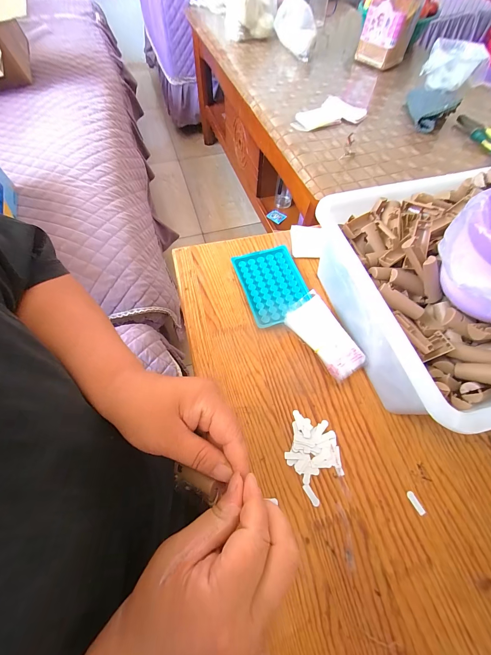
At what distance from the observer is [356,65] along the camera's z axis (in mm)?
850

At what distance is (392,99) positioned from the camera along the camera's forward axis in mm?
754

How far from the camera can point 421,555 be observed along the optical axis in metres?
0.255

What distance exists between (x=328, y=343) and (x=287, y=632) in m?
0.284

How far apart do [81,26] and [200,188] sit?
0.766 metres

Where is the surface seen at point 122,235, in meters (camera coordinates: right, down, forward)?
(-0.285, -0.214, 0.600)

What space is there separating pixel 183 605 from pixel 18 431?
0.451 ft

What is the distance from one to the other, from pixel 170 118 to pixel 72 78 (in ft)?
3.063

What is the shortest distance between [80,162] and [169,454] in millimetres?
782

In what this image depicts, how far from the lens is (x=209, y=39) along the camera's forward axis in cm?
98.0

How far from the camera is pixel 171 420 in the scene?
0.192m

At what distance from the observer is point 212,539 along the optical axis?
163 mm

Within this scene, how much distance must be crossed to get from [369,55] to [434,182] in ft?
2.880

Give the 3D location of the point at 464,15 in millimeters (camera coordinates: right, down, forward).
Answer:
(1287, -1830, 1514)

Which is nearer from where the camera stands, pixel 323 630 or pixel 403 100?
pixel 323 630

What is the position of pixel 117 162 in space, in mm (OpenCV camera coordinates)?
(-368, -475, 739)

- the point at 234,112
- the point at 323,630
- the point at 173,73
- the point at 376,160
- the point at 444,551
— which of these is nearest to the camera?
the point at 323,630

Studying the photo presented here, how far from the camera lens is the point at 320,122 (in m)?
0.698

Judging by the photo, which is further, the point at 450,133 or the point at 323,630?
the point at 450,133

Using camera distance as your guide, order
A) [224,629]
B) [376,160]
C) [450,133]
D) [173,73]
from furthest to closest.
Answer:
[173,73] → [450,133] → [376,160] → [224,629]

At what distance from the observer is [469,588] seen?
244mm

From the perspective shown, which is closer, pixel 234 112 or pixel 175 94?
pixel 234 112

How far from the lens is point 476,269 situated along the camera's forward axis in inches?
8.27
